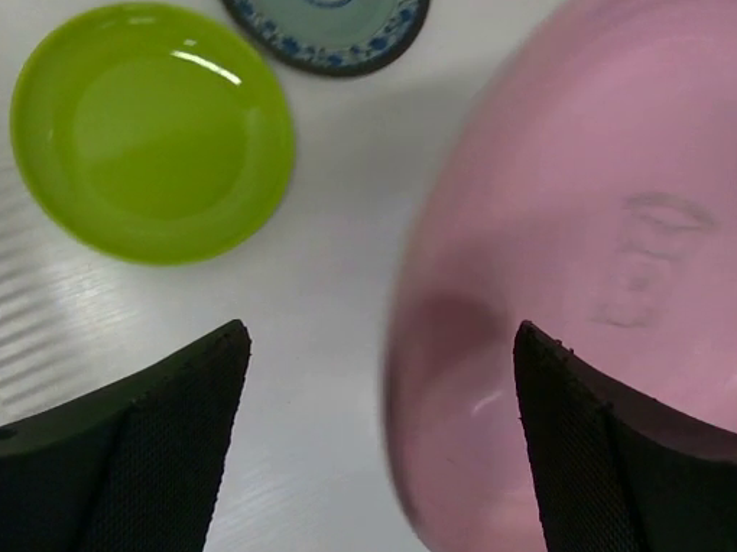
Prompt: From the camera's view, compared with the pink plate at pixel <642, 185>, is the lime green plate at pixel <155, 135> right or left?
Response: Left

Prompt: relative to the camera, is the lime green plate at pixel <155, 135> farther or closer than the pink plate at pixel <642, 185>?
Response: Farther

